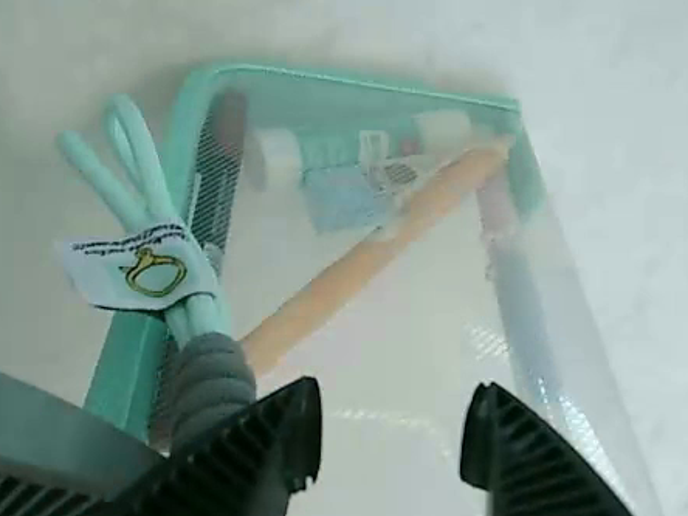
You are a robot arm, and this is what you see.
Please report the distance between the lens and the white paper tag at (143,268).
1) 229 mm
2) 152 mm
2) 152 mm

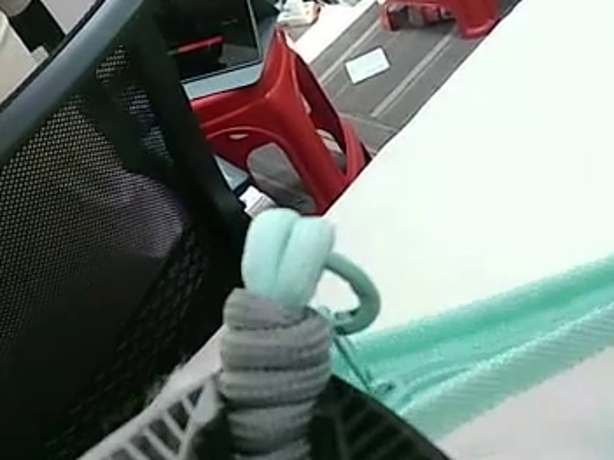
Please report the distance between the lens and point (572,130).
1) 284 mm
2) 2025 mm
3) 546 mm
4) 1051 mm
3) 546 mm

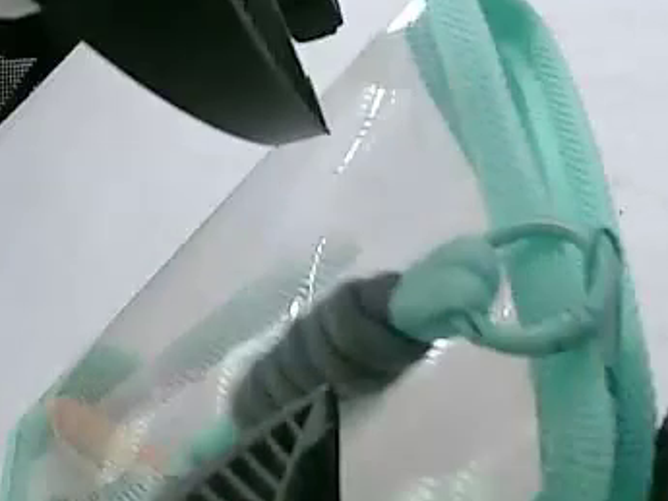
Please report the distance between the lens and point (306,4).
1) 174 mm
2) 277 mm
1) 174 mm

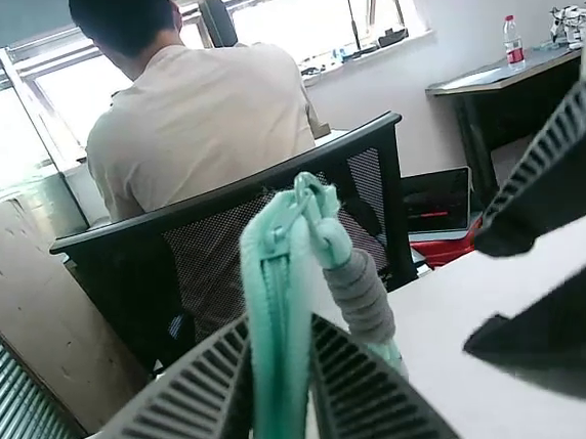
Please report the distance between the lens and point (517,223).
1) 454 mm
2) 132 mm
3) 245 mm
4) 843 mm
2) 132 mm

